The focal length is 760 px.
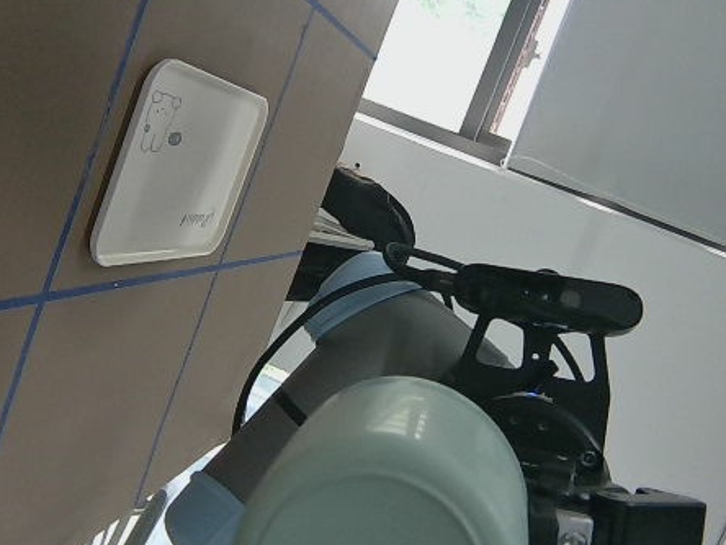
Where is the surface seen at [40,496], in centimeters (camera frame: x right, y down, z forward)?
(-37.8, 26.2, 89.8)

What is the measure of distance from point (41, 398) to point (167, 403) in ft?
1.175

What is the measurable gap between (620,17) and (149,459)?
2.078 meters

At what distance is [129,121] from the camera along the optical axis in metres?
0.738

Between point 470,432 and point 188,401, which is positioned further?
point 188,401

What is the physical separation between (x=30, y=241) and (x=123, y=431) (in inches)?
17.38

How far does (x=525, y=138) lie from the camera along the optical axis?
259.5cm

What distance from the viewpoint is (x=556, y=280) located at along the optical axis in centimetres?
38.6

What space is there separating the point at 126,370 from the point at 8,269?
1.102 ft

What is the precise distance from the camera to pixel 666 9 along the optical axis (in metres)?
2.434

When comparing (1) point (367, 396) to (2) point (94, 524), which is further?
(2) point (94, 524)

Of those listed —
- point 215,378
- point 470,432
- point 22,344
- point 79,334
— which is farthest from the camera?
point 215,378

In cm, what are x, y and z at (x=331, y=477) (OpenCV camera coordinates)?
(-0.8, 5.4, 20.2)

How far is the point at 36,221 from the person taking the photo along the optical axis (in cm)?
67.0

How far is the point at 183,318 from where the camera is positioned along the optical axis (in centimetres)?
107.7

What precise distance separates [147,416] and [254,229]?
0.319 m

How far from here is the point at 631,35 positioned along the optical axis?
97.20 inches

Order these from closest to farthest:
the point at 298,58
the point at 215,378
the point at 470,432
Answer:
the point at 470,432, the point at 298,58, the point at 215,378

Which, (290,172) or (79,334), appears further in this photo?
(290,172)

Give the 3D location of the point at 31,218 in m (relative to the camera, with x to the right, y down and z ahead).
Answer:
(-0.290, -0.047, 0.663)

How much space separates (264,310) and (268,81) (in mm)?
534

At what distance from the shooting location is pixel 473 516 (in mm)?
228

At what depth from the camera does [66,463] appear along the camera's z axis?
926 mm
